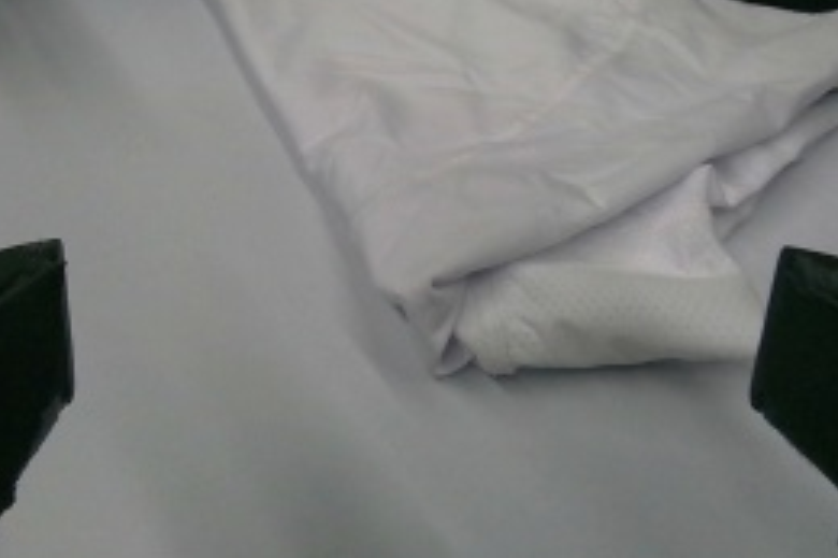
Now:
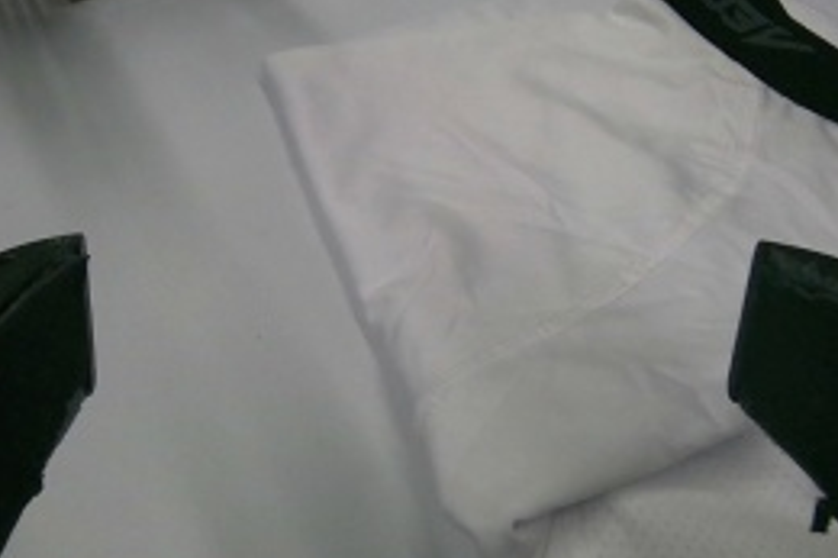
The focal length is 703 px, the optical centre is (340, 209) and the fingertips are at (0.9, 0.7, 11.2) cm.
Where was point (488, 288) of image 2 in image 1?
[410, 134]
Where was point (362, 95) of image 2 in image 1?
out of view
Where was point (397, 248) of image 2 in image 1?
[331, 112]
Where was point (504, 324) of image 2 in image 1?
[424, 156]
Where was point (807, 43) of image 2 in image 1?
out of view
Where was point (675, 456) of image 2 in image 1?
[564, 233]
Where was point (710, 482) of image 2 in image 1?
[594, 253]
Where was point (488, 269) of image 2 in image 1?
[410, 120]
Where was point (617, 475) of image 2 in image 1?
[516, 245]
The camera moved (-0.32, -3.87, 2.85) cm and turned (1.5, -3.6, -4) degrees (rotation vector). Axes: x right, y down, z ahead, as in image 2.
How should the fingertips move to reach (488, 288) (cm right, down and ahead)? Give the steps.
Same point in image 1: (410, 134)
Lens distortion: small
Without the rotation = (410, 134) rotated by (-1.5, 3.6, 4) degrees = (459, 159)
Disparity in y = 159 - 288 = -129 px
Pixels from centre = 159 - 209 = -50 px
Depth = (focal length * move down - pixels from centre * move ahead) / disparity = (703 * (-3.87) - (-50) * 2.85) / (-129) = (-2720.61 - (-142.5)) / (-129) = -2578.11 / (-129) = 20.0 cm
Right of the camera = (x - centre x) * depth / focal length = (488 - 340) * 20.0 / 703 = 4.2 cm
Down from the camera = (y - centre y) * depth / focal length = (288 - 209) * 20.0 / 703 = 2.2 cm
From the fingertips = (right, down, depth) - fingertips = (4.2, 2.2, 20.0) - (0.9, 0.7, 11.2) = (3.3, 1.5, 8.8) cm
Is that point where the fingertips would close? no
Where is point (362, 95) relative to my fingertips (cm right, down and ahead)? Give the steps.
Same point in image 1: out of view, so can't triangulate
Depth ≈ 27.2 cm
Right of the camera = (x - centre x) * depth / focal length = (362 - 340) * 27.2 / 703 = 0.9 cm
Down from the camera = (y - centre y) * depth / focal length = (95 - 209) * 27.2 / 703 = -4.4 cm
From the fingertips = (right, down, depth) - fingertips = (0.9, -4.4, 27.2) - (0.9, 0.7, 11.2) = (0.0, -5.1, 16.0) cm
Is that point where the fingertips would close? no
